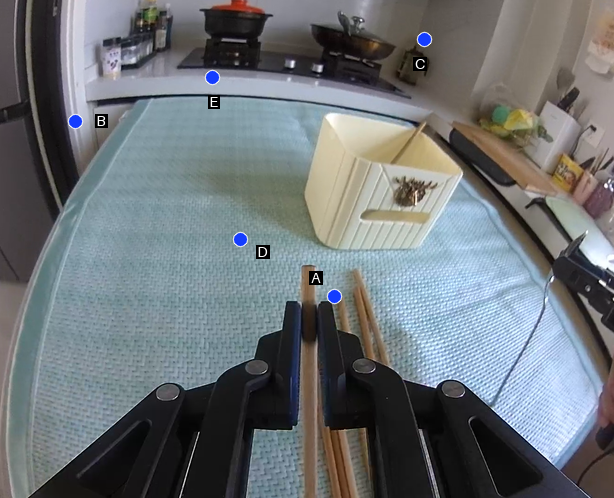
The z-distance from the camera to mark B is 0.503 m.
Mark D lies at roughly 0.329 m from the camera.
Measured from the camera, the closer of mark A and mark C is mark A.
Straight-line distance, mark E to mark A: 0.615 m.
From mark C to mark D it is 1.341 m.
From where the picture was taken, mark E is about 0.594 m away.
